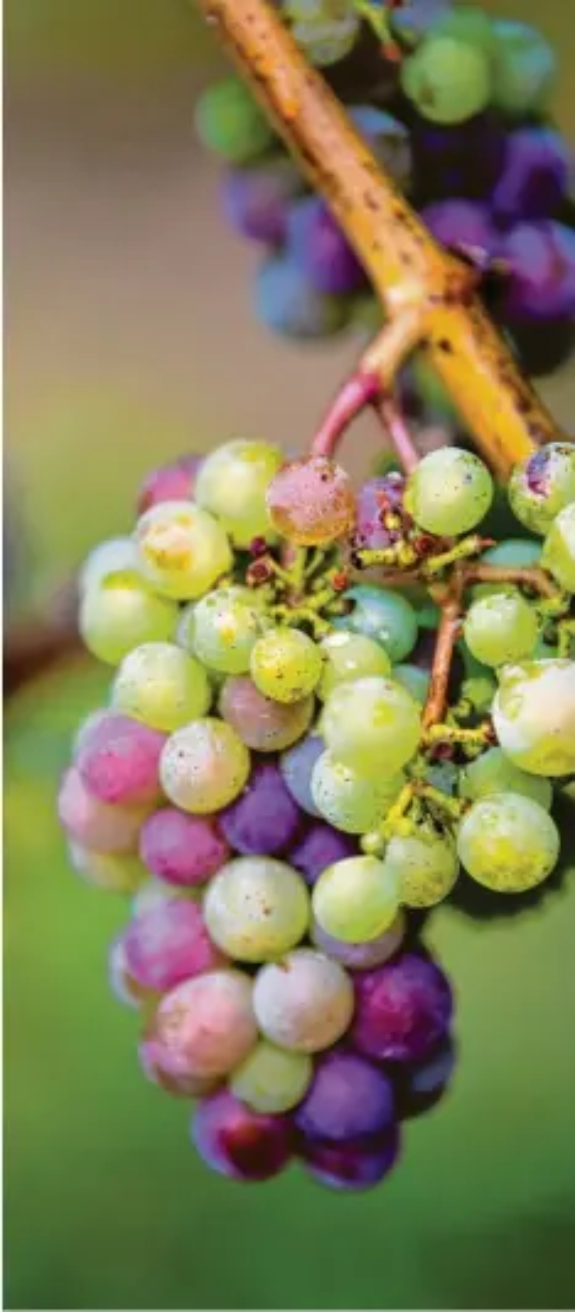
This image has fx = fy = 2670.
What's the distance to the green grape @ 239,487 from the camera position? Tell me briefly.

Approximately 0.341 m.

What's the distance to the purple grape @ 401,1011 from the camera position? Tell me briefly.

Approximately 0.339 m.

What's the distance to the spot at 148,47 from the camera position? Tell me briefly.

Approximately 0.371 m.

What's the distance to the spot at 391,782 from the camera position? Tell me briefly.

Approximately 0.325 m.

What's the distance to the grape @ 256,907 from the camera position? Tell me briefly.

Approximately 0.334 m.

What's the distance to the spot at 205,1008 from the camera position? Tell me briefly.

Approximately 0.340 m.

